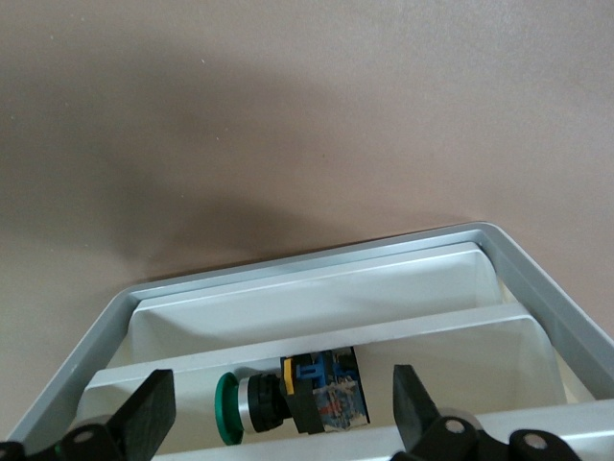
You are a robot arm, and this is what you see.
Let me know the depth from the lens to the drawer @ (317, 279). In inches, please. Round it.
10
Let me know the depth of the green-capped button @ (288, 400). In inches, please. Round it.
7
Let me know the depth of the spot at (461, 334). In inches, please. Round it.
7
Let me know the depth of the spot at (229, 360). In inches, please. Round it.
8
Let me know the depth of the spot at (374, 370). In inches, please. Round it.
8
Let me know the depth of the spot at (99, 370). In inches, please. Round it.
9
